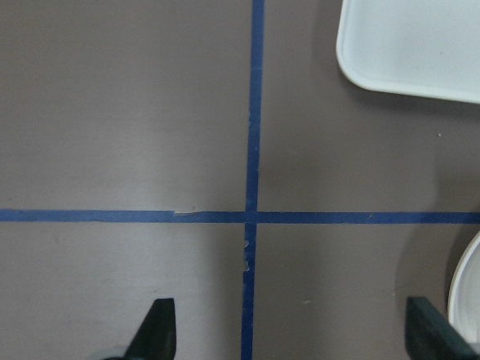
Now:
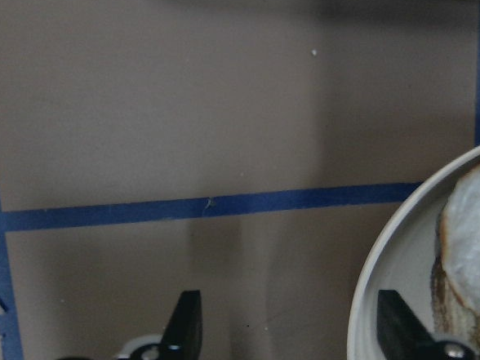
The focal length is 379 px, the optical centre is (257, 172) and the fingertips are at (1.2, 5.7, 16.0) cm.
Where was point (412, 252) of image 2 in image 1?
out of view
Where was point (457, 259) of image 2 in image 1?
out of view
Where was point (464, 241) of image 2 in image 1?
out of view
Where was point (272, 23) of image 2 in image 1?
[417, 117]
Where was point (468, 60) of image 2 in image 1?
out of view
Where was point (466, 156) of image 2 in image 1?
out of view
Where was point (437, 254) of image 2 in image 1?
out of view
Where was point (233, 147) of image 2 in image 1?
[386, 185]
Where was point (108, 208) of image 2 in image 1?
[314, 214]
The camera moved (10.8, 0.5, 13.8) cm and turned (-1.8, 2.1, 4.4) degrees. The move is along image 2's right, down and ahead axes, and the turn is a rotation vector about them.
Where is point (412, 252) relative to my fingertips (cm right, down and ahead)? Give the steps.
Same point in image 1: out of view, so can't triangulate
Depth ≈ 18.7 cm
Right of the camera = (x - centre x) × depth / focal length = (412 - 257) × 18.7 / 379 = 7.6 cm
Down from the camera = (y - centre y) × depth / focal length = (252 - 172) × 18.7 / 379 = 3.9 cm
From the fingertips = (right, down, depth) - fingertips = (7.6, 3.9, 18.7) - (1.2, 5.7, 16.0) = (6.4, -1.8, 2.7) cm
Would closing now pinch that exact spot? no
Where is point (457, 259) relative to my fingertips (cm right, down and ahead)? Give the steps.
Same point in image 1: out of view, so can't triangulate
Depth ≈ 16.8 cm
Right of the camera = (x - centre x) × depth / focal length = (457 - 257) × 16.8 / 379 = 8.9 cm
Down from the camera = (y - centre y) × depth / focal length = (259 - 172) × 16.8 / 379 = 3.9 cm
From the fingertips = (right, down, depth) - fingertips = (8.9, 3.9, 16.8) - (1.2, 5.7, 16.0) = (7.7, -1.8, 0.8) cm
Would closing now pinch that exact spot? no
